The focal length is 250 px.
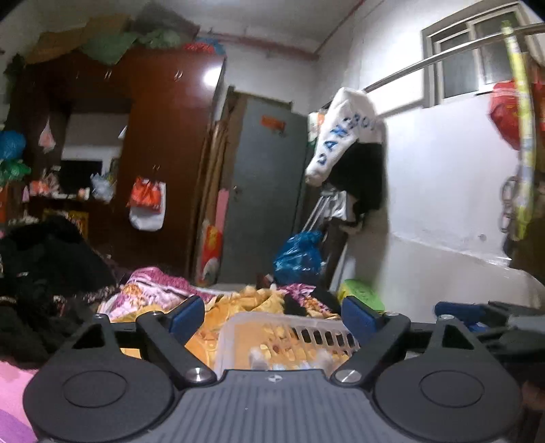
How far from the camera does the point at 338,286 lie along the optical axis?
1701 millimetres

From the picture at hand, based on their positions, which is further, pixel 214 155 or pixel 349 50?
pixel 214 155

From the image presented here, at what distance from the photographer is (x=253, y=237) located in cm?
275.6

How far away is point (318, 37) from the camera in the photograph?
2.357m

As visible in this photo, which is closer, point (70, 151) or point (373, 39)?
point (373, 39)

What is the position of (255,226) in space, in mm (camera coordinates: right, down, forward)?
(-183, -159, 2745)

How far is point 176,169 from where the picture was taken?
84.22 inches

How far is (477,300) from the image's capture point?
675 mm

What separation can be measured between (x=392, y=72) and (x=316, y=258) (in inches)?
54.07

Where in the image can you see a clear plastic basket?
(290, 332)

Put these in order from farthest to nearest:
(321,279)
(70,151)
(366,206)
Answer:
(70,151), (321,279), (366,206)

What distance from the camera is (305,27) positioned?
2.203m

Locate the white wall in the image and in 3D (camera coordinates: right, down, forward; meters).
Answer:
[443, 204], at (0.732, -0.155, 0.907)

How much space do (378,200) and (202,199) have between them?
1.784 meters

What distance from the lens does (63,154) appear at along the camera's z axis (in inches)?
87.22

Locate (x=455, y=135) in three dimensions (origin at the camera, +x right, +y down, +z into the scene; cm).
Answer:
(79.8, -46.4, 82.7)

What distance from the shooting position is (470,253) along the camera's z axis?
0.742 m

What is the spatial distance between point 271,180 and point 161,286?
188.1 cm

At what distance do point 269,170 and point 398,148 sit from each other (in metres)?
1.627
